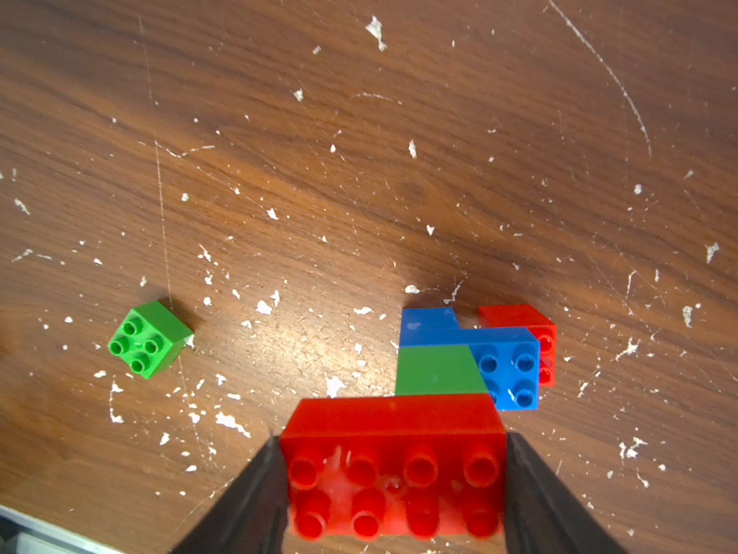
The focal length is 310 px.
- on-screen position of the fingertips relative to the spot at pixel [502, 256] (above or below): below
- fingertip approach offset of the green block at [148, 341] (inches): 3.5
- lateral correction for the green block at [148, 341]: left
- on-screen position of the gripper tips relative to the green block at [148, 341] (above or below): below
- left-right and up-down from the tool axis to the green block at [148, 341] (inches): left: 5.8, then down: 1.1
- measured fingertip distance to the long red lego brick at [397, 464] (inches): 0.5
